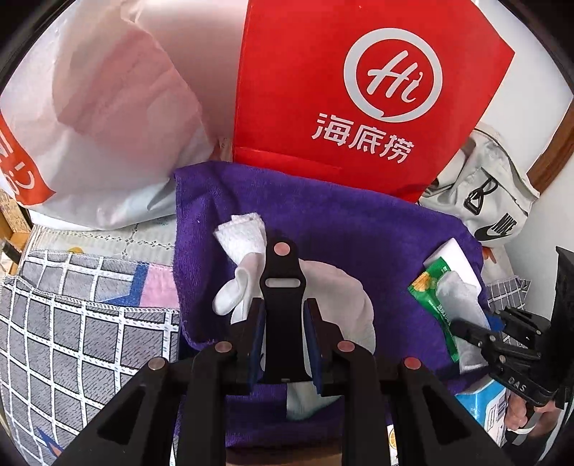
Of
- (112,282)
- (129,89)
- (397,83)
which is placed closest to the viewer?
(129,89)

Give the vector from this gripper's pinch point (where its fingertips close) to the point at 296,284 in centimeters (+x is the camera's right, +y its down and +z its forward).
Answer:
(0.8, -1.3, 0.2)

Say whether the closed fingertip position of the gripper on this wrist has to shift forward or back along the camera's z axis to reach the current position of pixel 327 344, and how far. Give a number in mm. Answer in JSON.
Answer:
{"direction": "back", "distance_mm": 49}

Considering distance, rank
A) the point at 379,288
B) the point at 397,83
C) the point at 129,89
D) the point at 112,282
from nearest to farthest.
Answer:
the point at 129,89, the point at 397,83, the point at 112,282, the point at 379,288

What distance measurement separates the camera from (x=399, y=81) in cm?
11.2

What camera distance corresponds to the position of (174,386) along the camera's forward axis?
0.063 meters

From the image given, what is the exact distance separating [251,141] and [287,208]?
70mm

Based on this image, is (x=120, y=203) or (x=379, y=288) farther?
(x=379, y=288)

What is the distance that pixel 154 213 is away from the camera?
16.2 centimetres

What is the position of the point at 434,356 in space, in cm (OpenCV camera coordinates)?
(15.8, 11.3, 17.0)

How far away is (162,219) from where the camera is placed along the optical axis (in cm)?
18.5

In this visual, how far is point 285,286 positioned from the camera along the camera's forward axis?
0.432ft

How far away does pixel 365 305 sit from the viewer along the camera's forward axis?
141 mm

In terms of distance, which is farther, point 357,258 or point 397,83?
point 357,258

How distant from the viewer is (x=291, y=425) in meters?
0.107

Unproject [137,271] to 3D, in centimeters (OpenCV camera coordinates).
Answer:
(-12.3, 1.9, 15.6)

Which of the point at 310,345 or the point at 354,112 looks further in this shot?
the point at 354,112

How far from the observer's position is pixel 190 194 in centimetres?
15.6

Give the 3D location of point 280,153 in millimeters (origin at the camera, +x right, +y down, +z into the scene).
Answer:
(-3, -86, 186)

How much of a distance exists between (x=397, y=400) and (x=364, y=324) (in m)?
0.078

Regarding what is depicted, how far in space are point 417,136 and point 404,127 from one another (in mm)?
19

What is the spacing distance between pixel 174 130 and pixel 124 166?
0.047 m

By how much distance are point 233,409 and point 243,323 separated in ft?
0.258

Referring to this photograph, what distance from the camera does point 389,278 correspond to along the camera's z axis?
20.4 centimetres

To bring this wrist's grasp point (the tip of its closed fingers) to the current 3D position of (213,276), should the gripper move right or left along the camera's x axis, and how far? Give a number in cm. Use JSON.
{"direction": "left", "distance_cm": 4.9}

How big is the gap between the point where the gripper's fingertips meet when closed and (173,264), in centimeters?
7.8
